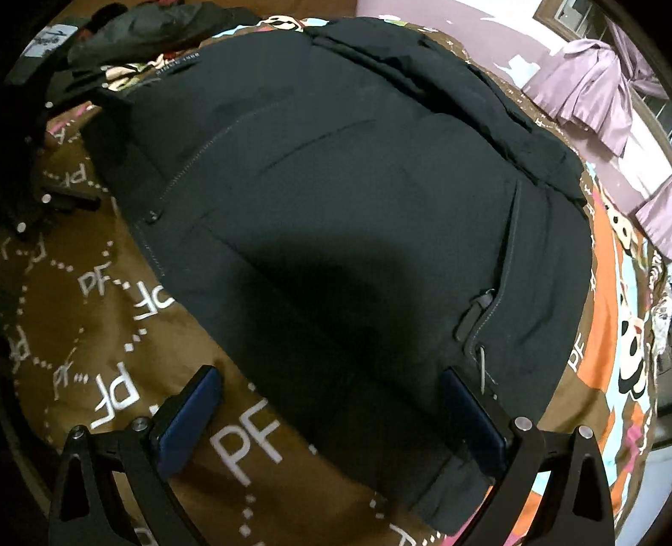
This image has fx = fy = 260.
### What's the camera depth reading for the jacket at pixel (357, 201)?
The jacket at pixel (357, 201) sits about 15.2 centimetres away.

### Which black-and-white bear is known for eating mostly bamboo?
The giant panda eats mostly bamboo.

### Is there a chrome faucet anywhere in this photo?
No, there isn't one

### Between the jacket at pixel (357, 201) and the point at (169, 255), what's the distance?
That's roughly 11.6 centimetres.

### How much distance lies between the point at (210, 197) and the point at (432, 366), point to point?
Close to 16.0 centimetres.

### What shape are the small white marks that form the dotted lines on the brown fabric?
They are small squares.

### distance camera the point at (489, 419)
About 6.7 centimetres.

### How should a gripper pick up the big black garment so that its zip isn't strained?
Pinch a fold of fabric away from the zip

